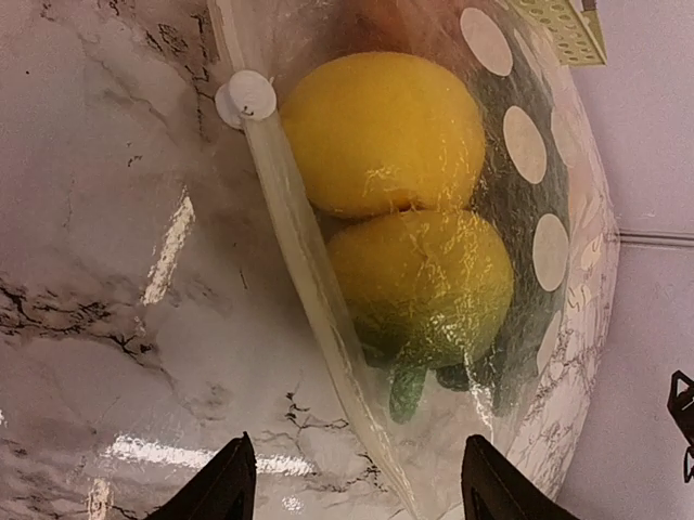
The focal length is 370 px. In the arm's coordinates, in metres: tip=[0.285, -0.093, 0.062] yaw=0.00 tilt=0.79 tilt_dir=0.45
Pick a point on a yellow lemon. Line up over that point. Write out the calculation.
Yellow lemon: at (384, 129)
Where the gripper would land: (256, 388)
Error right in the image ≈ 0.021 m
Error up in the image ≈ 0.091 m
Image right, in the arm's axes = (cos(yaw), sin(yaw)) = (cos(0.00), sin(0.00)) = (1.000, 0.000)
Image up, in the arm's axes = (-sin(yaw), cos(yaw)) = (0.000, 1.000)
Move = error right × image right + error up × image up = 0.021 × (1.000, 0.000) + 0.091 × (0.000, 1.000) = (0.021, 0.091) m
Goal = tip + move = (0.285, -0.093) + (0.021, 0.091) = (0.306, -0.002) m
Length of the move = √(0.021² + 0.091²) = 0.093 m
Already lined up (within 0.02 m)? 0.093 ≥ 0.02, so no
